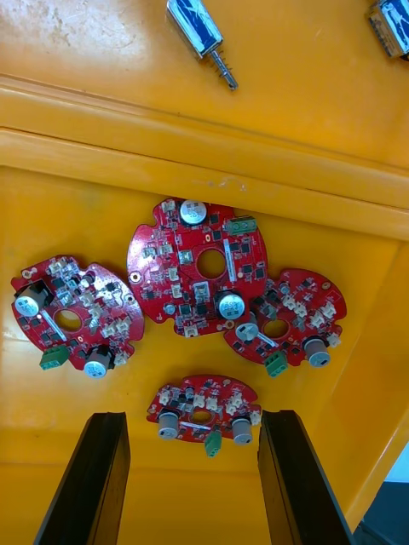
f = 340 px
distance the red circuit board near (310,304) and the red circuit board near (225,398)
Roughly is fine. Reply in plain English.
The actual distance between the red circuit board near (310,304) and the red circuit board near (225,398) is close to 10cm.
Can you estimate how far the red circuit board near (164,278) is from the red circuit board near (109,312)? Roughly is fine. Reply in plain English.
The distance of the red circuit board near (109,312) from the red circuit board near (164,278) is about 5cm.
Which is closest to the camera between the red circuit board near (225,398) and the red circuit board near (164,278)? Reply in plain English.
Between the red circuit board near (225,398) and the red circuit board near (164,278), the one closer to the camera is the red circuit board near (164,278).
